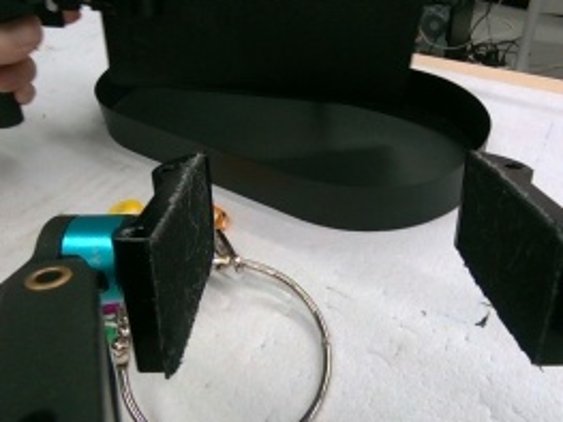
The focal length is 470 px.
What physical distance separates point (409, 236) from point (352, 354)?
7.9 cm

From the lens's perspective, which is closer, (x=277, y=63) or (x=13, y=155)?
(x=277, y=63)

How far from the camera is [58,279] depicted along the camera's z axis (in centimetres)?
7.3

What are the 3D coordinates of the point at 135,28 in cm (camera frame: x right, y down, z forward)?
(-8.6, -10.8, 27.9)

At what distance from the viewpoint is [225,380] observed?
18.8cm

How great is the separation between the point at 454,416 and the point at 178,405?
4.12 inches

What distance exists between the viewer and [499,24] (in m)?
2.099

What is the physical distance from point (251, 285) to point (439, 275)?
91 mm

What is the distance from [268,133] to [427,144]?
11.1cm

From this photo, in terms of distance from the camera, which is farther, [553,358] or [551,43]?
[551,43]

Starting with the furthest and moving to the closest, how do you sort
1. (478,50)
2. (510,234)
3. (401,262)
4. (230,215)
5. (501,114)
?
(478,50) > (501,114) > (230,215) > (401,262) > (510,234)

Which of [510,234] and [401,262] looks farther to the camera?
[401,262]

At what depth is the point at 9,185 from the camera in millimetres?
309

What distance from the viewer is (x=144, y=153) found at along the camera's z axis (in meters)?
0.321

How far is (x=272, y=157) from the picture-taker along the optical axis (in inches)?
12.23

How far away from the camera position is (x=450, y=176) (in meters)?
0.237

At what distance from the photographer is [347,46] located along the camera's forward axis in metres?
0.278

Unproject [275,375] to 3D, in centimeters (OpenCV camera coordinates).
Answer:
(-0.2, 6.7, 18.8)

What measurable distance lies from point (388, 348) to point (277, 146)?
0.560ft

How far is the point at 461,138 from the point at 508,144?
32 millimetres

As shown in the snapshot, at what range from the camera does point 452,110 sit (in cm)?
31.7

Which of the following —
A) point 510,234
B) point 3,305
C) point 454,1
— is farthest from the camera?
point 454,1

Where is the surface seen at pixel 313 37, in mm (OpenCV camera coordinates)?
(19, -103, 275)
